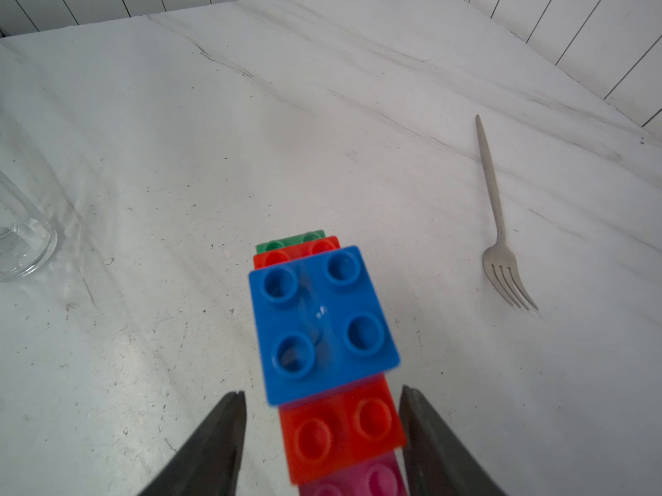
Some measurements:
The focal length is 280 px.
Query: Is the spot at pixel (260, 149) nearer the camera than the spot at pixel (432, 392), or is it the reverse? Reply in plain English.
Result: The spot at pixel (432, 392), it seems.
Query: If you measured from the camera, how much farther would the spot at pixel (278, 459) be than the spot at pixel (234, 437)? Reply in plain English.
Result: Approximately 7.9 cm.
Query: Range to the spot at pixel (349, 111)? Reply in plain English.
Result: The camera is 32.3 cm from the spot at pixel (349, 111).
Query: How far are the spot at pixel (310, 195) and the spot at pixel (432, 392) from each other? Reply in plain English.
Result: Approximately 17.7 cm.
